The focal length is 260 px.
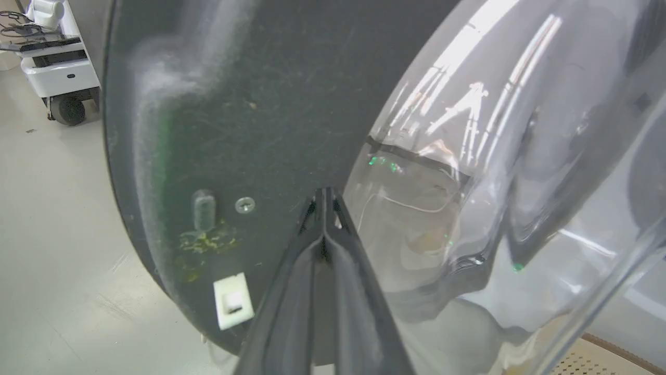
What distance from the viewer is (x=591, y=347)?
0.39 m
